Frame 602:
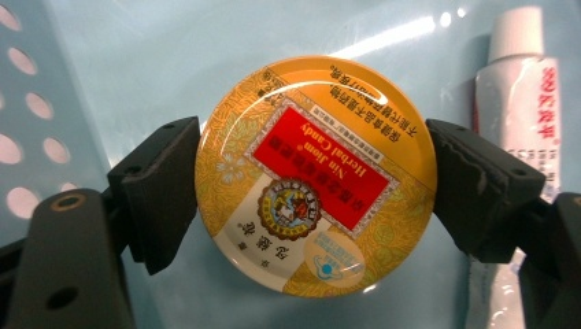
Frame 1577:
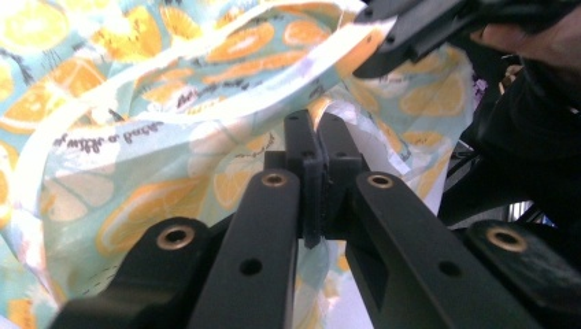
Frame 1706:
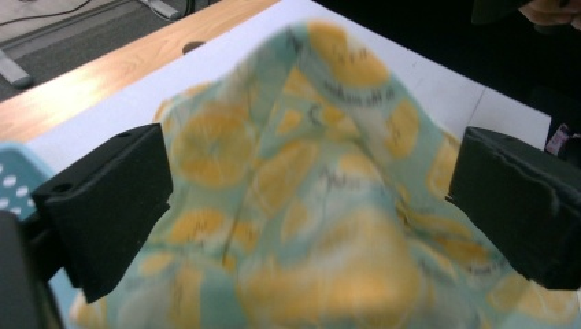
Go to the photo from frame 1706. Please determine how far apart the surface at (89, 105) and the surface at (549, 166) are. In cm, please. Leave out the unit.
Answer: 45.9
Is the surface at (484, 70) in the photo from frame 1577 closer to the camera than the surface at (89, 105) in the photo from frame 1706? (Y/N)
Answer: N
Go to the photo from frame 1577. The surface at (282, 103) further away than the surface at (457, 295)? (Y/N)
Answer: Y
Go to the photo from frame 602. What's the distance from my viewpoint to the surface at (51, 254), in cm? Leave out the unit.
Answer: 5.1
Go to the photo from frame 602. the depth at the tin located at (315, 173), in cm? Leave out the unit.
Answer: 7.8
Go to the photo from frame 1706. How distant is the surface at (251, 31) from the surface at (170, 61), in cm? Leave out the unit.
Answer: 14.0
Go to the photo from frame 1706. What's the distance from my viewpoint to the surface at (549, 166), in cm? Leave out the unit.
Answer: 6.5
